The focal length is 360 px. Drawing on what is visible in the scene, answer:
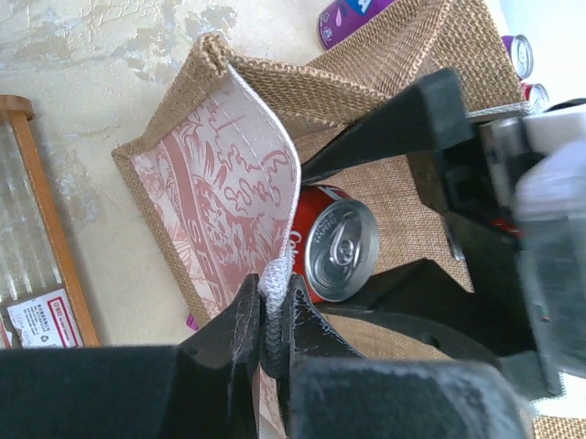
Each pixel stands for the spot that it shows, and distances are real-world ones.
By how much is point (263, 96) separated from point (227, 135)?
21 millimetres

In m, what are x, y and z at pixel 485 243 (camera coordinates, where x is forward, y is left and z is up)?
(0.127, -0.067, -0.008)

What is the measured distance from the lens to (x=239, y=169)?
14.3 centimetres

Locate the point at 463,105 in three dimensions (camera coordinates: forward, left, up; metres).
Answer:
(0.102, -0.048, 0.034)

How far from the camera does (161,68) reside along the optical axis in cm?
33.1

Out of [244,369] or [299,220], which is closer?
[244,369]

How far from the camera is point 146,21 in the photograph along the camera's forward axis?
1.062ft

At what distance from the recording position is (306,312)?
10.0 cm

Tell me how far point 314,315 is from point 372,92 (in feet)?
0.28

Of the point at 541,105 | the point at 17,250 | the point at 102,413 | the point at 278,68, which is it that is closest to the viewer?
the point at 102,413

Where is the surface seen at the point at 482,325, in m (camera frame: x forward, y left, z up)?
(0.138, -0.073, -0.040)

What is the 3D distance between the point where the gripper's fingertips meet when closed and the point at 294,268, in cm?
2.9

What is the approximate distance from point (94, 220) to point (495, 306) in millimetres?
302

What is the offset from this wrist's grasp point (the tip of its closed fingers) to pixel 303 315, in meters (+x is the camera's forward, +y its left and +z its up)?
(-0.051, -0.010, -0.001)

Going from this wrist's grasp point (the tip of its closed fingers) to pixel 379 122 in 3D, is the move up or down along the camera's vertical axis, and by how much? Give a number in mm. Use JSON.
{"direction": "up", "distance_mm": 61}

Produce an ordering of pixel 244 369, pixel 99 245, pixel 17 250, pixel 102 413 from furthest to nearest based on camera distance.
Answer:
pixel 99 245 → pixel 17 250 → pixel 244 369 → pixel 102 413

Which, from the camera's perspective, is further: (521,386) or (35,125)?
(35,125)

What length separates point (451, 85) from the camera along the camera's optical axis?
0.10 meters

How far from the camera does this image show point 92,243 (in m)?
0.30

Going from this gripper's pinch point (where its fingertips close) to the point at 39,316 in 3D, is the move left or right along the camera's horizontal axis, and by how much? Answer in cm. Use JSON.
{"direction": "left", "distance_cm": 18.5}

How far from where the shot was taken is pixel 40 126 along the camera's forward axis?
0.28 metres

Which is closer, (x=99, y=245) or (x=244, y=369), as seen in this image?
(x=244, y=369)

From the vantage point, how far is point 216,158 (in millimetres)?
152

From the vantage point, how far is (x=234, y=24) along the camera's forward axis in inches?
14.48

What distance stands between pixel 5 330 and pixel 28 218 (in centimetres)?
8.4

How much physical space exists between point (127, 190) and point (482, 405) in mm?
333

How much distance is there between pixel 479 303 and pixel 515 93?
0.11m
